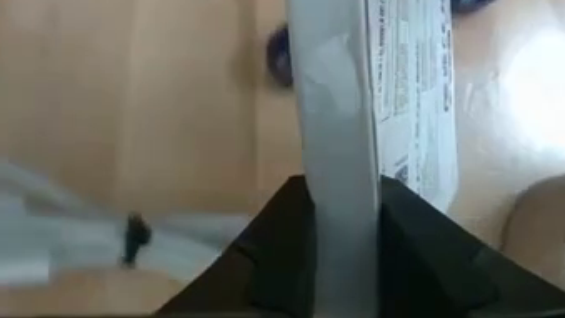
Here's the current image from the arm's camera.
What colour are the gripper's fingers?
The gripper's fingers are black.

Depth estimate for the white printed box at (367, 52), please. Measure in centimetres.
I'd estimate 8.8 centimeters.

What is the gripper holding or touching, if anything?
A white package with printing

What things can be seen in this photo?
A white package with printed text, black gripper fingers, a blurry white object with a small black part, dark round shapes and a brown rounded shape on a wooden surface.

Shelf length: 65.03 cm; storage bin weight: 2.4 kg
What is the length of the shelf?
65.03 cm

